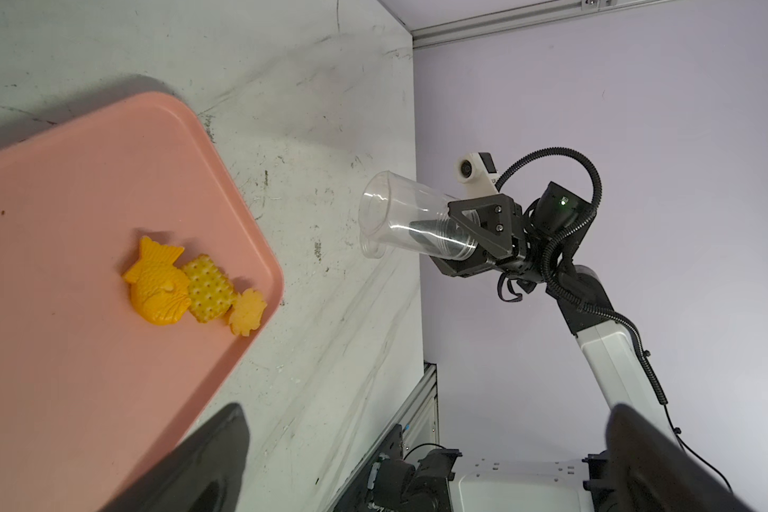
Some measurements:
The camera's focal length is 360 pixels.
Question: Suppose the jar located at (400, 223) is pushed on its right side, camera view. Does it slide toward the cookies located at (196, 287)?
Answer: Yes

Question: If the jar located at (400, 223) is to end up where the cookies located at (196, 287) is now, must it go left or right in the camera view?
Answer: Left

